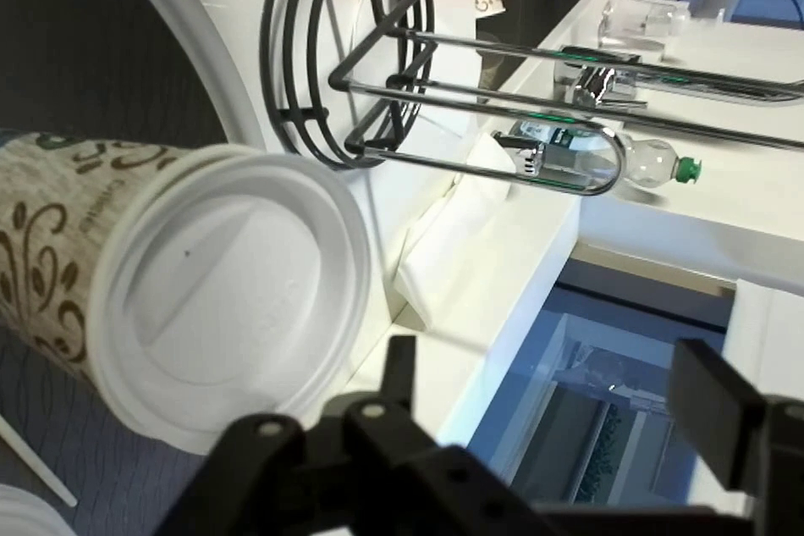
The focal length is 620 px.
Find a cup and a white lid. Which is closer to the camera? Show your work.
Cup: at (138, 250), depth: about 15.8 cm
White lid: at (224, 328), depth: about 20.1 cm
Depths: 15.8 < 20.1
Answer: cup
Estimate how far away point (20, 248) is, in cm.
17.0
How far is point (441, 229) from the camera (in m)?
0.609
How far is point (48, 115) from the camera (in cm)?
24.0
